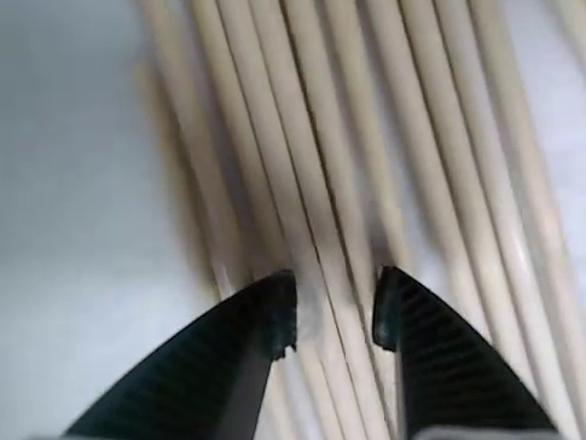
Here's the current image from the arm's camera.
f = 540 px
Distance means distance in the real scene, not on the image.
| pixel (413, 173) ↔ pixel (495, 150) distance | 0.022 metres |
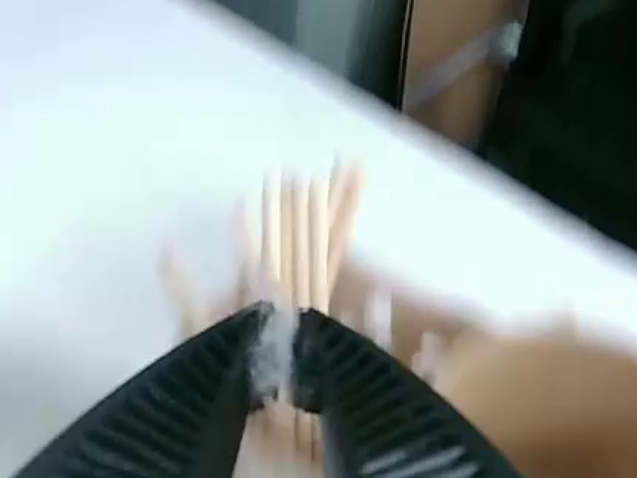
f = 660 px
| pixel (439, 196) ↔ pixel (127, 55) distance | 0.270 metres |
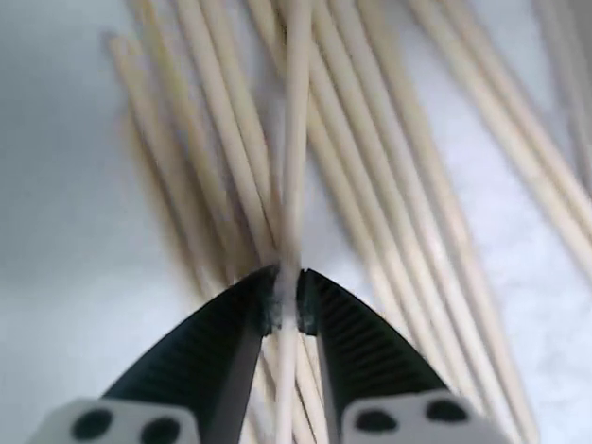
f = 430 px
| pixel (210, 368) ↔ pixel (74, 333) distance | 0.085 metres |
